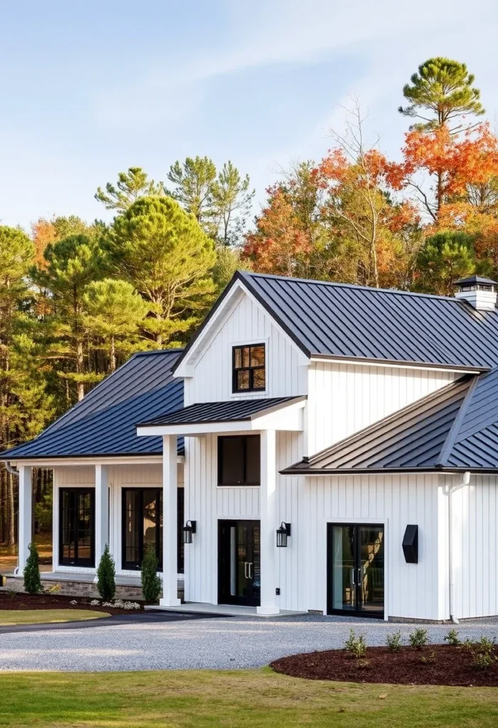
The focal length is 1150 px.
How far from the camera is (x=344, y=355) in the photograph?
24.7 meters

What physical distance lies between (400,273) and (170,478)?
2540 centimetres

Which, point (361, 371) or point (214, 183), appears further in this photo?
point (214, 183)

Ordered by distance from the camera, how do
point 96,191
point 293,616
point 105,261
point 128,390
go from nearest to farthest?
point 293,616, point 128,390, point 105,261, point 96,191

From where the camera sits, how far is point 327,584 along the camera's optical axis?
23719 mm

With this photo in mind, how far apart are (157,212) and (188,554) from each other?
80.1 ft

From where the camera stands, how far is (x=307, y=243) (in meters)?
52.3

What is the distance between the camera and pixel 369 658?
623 inches

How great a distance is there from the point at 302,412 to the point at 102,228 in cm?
3698

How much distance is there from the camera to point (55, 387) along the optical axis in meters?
54.8

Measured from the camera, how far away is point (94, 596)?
96.1ft

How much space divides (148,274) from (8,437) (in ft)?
39.2

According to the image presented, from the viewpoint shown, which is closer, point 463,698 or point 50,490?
point 463,698

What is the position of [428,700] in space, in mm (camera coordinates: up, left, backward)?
(-3760, -2001, -12820)

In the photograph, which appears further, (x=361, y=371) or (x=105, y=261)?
(x=105, y=261)

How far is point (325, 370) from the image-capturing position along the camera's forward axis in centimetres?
2495

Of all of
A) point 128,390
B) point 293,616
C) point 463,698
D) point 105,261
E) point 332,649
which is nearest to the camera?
point 463,698

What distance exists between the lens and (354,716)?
39.6 ft

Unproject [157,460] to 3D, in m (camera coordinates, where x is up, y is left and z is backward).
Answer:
(-2.39, 2.28, -28.52)

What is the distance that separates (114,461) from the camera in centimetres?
2966

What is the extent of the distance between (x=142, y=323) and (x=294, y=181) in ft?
38.0

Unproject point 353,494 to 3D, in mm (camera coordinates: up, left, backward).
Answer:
(-2642, -2117, -23250)

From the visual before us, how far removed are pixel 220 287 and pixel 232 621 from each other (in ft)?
96.8
